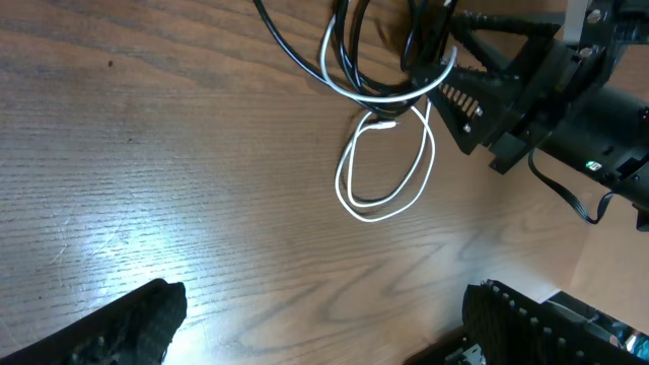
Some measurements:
**What's the distance from my viewpoint to point (476, 243), in centimeters?**
roughly 49.0 centimeters

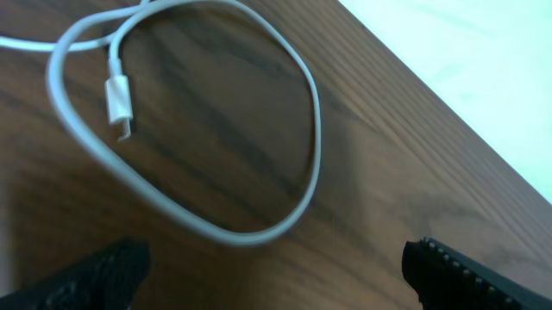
**What's the distance from my viewpoint to point (1, 241), in centimeters?**
roughly 9.0 centimeters

